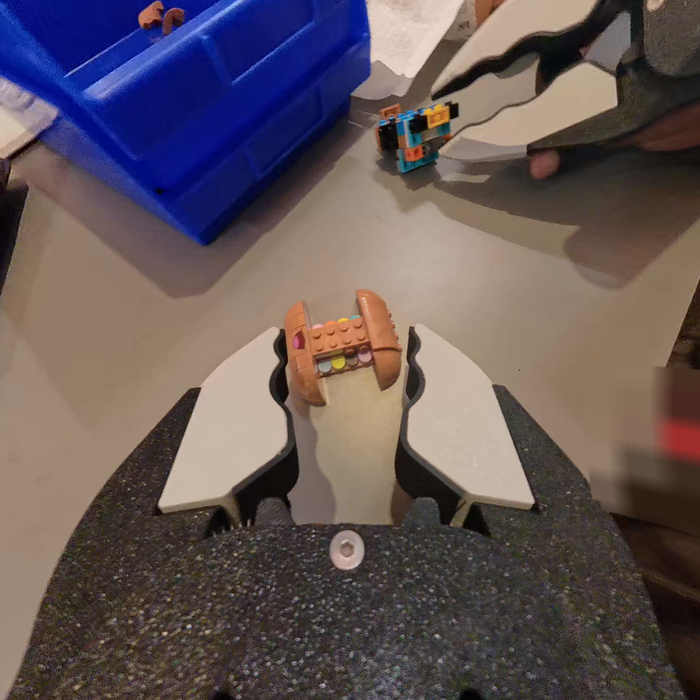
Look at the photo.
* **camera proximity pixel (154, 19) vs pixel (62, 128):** Pixel (62, 128)
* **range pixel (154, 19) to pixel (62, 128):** 23.9 centimeters
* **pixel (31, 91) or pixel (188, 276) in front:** Pixel (31, 91)
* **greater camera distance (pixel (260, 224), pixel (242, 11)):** Pixel (260, 224)
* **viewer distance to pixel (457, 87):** 19.1 centimeters
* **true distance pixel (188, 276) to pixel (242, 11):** 14.8 centimeters
